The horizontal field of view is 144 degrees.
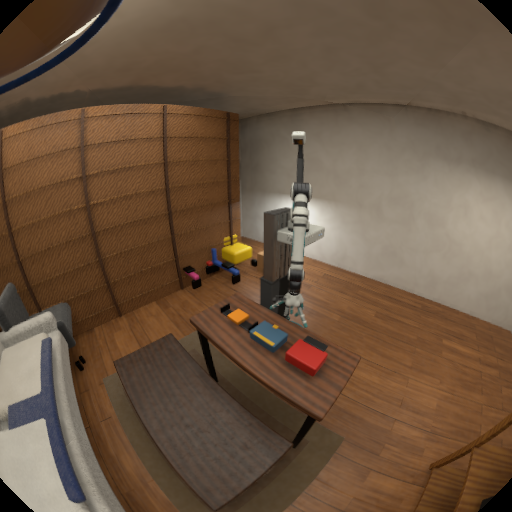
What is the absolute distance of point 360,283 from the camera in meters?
3.12

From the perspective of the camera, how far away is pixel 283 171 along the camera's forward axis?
3859 mm

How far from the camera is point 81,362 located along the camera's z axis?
149.2 centimetres

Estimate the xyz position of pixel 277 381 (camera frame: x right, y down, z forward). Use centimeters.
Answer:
(10.2, 59.4, 83.8)

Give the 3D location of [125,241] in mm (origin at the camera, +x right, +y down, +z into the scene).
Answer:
(-1619, -180, 2174)

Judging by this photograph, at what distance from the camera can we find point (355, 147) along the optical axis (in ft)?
8.95

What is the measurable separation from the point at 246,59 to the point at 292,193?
72.72 inches

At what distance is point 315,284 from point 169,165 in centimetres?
276.8

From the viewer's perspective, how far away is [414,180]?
2251mm

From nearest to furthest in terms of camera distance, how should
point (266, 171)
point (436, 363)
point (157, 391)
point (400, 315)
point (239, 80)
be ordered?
point (157, 391) < point (436, 363) < point (239, 80) < point (400, 315) < point (266, 171)

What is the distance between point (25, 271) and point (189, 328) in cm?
217.7

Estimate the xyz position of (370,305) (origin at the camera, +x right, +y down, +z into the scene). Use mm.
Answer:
(1651, 714, 2568)

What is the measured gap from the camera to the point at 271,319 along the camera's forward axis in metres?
1.26

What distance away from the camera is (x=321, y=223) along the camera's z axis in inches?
144.11

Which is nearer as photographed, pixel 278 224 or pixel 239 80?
pixel 278 224

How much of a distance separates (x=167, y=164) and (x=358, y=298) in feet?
10.63

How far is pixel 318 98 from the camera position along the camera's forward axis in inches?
98.56

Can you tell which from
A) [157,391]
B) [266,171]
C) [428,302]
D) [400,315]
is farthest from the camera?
[266,171]

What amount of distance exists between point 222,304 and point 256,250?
10.117ft

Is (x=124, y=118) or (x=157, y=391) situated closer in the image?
(x=157, y=391)

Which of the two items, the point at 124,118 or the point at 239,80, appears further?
the point at 239,80

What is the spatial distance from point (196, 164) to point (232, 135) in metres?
0.82

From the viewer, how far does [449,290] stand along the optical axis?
2215mm
